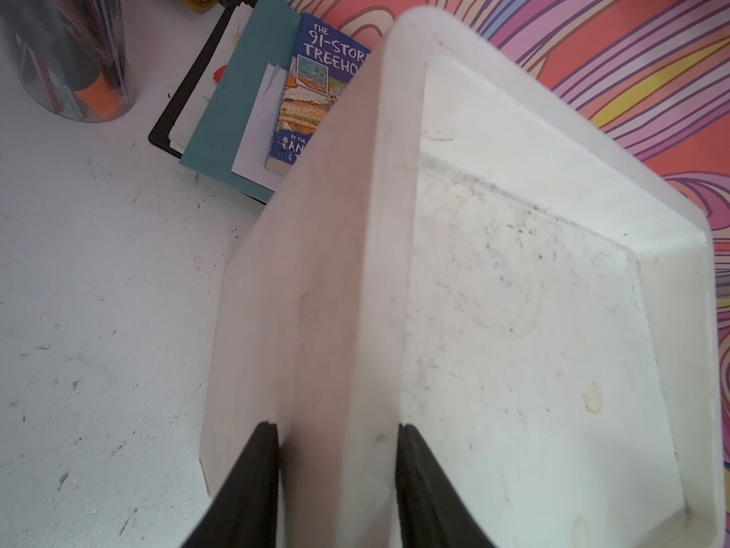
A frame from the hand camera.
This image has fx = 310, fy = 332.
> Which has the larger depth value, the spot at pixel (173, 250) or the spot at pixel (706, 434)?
spot at pixel (173, 250)
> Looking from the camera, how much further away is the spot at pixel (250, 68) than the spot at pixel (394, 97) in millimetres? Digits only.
252
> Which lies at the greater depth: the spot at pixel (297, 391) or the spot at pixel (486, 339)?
spot at pixel (486, 339)
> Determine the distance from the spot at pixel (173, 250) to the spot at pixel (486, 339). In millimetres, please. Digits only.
280
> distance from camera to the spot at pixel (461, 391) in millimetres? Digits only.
121
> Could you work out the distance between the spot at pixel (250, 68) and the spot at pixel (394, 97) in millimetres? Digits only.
335
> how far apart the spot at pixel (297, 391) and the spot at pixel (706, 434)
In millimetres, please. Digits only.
267
